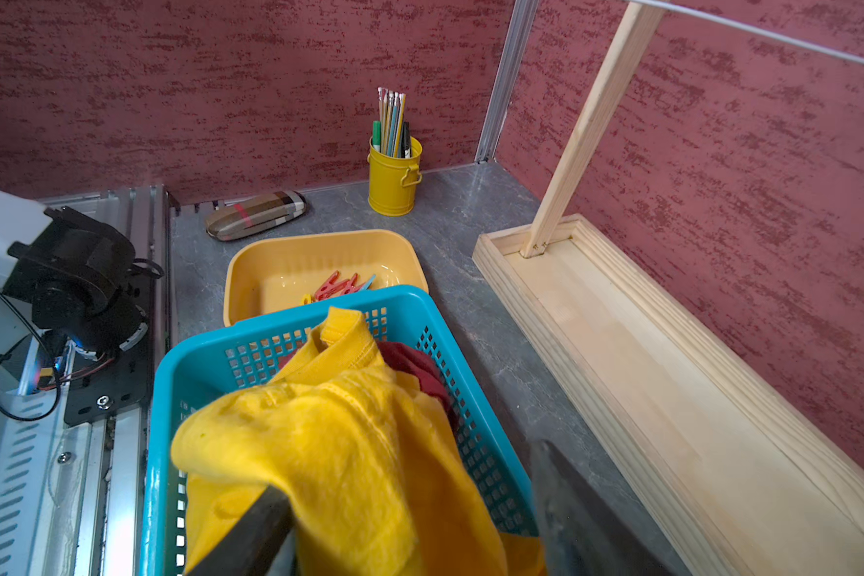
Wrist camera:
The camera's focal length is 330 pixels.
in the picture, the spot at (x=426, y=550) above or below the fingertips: below
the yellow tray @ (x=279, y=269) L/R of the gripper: left
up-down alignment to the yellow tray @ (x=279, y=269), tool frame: 120 mm down
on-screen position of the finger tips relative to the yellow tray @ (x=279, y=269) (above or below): below
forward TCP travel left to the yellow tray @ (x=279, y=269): 375 mm
